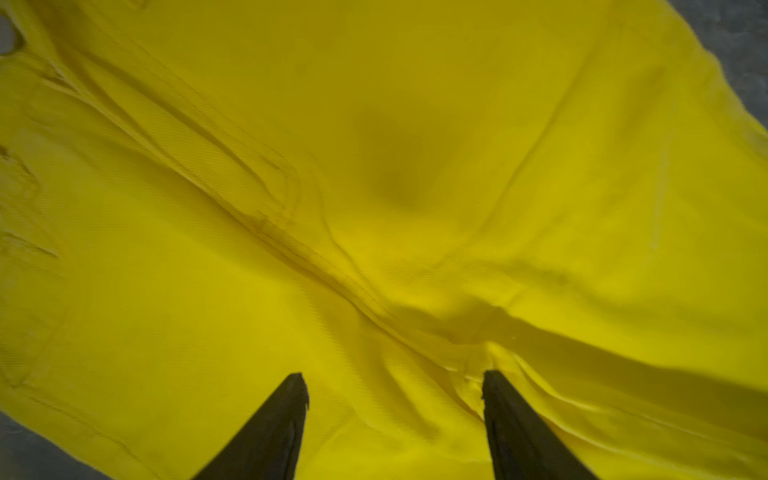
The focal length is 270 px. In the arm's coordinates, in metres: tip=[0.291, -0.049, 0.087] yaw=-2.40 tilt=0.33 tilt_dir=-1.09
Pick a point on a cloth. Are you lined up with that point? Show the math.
Cloth: pixel (393, 197)
Where the gripper would land: (376, 310)
Offset right in the picture ≈ 0.010 m
Offset up in the picture ≈ 0.061 m
Picture right, in the arm's axes = (cos(yaw), sin(yaw)) = (cos(-2.40), sin(-2.40)) = (-0.737, -0.675)
Picture up, in the arm's axes = (-sin(yaw), cos(yaw)) = (0.675, -0.737)
Move = offset right × picture right + offset up × picture up = 0.010 × (-0.737, -0.675) + 0.061 × (0.675, -0.737) = (0.034, -0.052) m
Goal = tip + move = (0.291, -0.049) + (0.034, -0.052) = (0.325, -0.101) m
Distance to move = √(0.034² + (-0.052)²) = 0.062 m
Lined up (within 0.02 m)? 0.062 ≥ 0.02, so no
